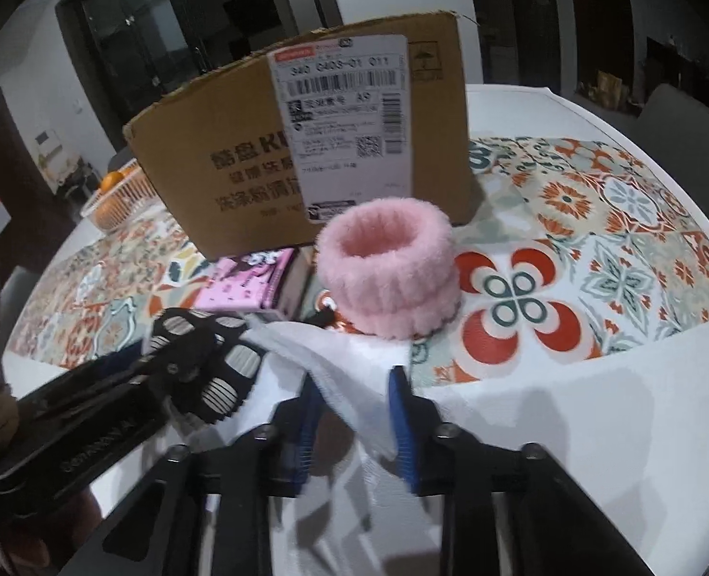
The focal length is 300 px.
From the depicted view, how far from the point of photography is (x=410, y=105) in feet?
0.47

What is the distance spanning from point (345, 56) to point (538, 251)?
17.5 cm

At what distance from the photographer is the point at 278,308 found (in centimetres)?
16.9

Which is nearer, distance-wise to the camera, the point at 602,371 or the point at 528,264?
the point at 602,371

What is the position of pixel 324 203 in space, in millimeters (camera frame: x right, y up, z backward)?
(-21, 59, -199)

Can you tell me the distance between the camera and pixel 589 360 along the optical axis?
124 millimetres

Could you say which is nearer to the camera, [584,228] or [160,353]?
[160,353]

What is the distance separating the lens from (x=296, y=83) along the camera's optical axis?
0.13m

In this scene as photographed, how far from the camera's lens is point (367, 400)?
0.14m

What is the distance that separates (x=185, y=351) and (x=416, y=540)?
0.14 m

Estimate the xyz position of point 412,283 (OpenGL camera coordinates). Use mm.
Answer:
(26, 2, -133)

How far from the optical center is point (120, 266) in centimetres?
32.5

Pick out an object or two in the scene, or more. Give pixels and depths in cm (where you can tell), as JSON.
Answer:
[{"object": "white cloth", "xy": [344, 365], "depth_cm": 15.3}, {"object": "pink fluffy band", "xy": [392, 273]}]

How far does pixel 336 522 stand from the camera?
10.7 centimetres

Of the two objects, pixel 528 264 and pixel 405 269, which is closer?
pixel 405 269

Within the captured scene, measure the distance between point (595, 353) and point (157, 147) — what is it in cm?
30.9

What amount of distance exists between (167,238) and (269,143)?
9.84 inches

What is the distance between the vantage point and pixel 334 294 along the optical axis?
0.499ft
